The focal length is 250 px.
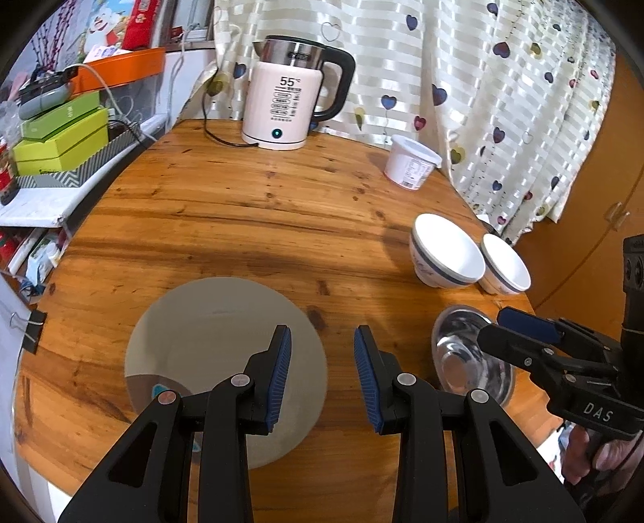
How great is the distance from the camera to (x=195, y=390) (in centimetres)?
14.7

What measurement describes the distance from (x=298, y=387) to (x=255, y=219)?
212 millimetres

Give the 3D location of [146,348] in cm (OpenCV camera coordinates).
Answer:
(-12.7, 5.8, 14.2)

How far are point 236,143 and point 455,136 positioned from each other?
0.571 meters

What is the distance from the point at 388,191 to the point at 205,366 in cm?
42.8

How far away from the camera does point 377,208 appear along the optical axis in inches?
15.53

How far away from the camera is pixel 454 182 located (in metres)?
0.737

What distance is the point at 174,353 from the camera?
157 millimetres

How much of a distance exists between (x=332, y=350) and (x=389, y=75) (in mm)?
694

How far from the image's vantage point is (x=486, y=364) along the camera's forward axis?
0.229 m

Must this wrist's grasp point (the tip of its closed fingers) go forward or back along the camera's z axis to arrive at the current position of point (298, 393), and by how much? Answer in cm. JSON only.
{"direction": "forward", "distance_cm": 2.5}

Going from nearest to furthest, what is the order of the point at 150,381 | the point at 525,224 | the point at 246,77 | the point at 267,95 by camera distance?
the point at 150,381 → the point at 267,95 → the point at 246,77 → the point at 525,224

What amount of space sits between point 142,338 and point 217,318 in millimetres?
64

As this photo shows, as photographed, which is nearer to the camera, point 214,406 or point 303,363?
point 214,406

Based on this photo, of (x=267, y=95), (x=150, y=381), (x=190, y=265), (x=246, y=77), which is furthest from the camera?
(x=246, y=77)

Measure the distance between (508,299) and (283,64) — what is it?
0.578 m

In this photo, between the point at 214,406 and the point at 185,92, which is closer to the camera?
the point at 214,406

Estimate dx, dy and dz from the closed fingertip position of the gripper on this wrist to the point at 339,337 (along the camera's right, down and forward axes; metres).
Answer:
(0.019, 0.030, 0.096)

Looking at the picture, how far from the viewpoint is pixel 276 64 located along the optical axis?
32.4cm

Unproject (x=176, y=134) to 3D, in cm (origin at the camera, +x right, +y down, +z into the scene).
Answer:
(-32.1, -30.2, 42.4)

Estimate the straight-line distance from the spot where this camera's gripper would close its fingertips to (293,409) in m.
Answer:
0.066

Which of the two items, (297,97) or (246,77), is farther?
(246,77)

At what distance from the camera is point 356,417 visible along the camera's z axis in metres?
0.179

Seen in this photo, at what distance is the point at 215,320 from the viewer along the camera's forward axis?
0.598 ft

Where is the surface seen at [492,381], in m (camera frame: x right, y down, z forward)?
(0.197, 0.128, 0.211)

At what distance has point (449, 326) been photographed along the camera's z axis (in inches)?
9.39

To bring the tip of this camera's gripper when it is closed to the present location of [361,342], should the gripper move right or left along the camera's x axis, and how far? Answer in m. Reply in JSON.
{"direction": "right", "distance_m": 0.019}
